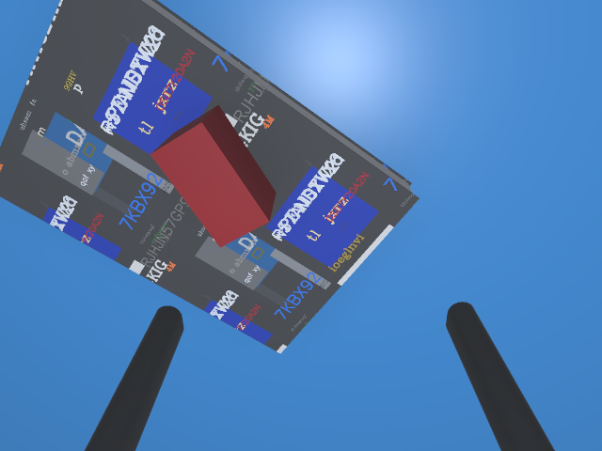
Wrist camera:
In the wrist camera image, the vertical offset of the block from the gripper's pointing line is 0.8 centimetres up.
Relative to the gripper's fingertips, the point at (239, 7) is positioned 4.0 centimetres left, 8.4 centimetres up and 16.8 centimetres forward.
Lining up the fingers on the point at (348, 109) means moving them 2.2 centimetres right and 2.9 centimetres up.
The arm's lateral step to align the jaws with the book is 10.9 centimetres left.
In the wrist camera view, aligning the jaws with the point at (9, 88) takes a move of 18.1 centimetres left and 4.0 centimetres up.
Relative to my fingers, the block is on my left.
